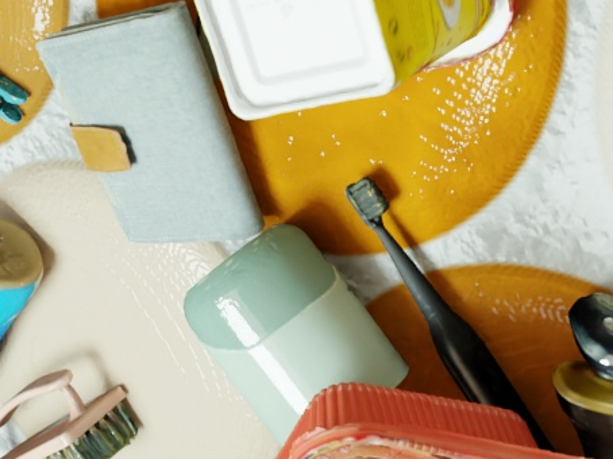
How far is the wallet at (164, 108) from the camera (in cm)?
68.1
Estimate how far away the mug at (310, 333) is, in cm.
68.2
